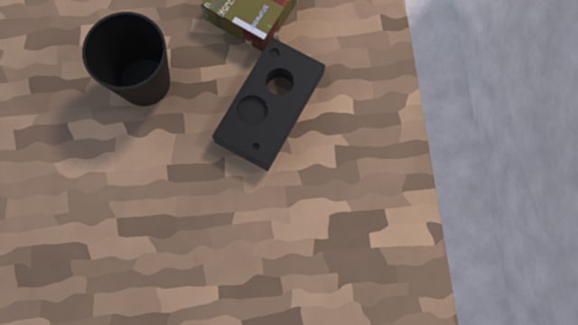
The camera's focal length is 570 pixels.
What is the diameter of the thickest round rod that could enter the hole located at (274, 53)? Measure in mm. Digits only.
13
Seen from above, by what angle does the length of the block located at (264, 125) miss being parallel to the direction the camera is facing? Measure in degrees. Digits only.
24
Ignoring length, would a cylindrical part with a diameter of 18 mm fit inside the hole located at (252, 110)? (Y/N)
Y.
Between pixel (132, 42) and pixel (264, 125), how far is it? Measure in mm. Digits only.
183
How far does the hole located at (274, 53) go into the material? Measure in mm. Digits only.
4
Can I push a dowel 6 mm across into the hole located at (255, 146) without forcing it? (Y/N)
Y.
